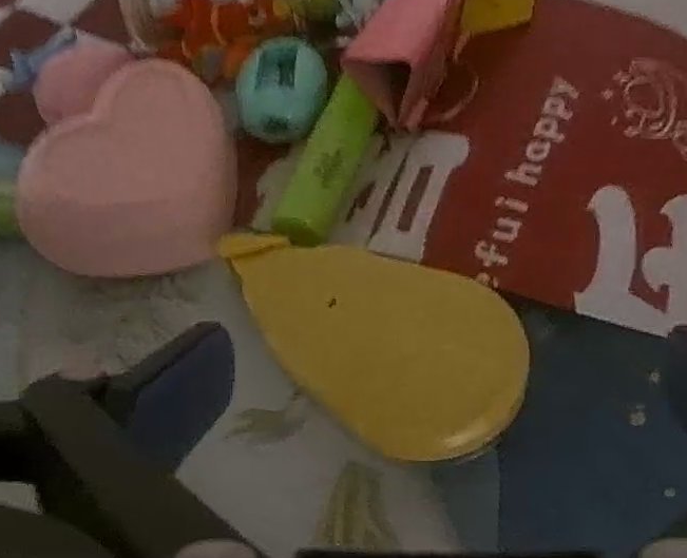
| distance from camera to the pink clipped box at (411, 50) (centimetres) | 22.2 |
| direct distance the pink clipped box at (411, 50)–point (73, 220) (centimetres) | 11.1 |
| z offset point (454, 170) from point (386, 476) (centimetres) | 4.0 |
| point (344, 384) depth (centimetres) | 19.2 |
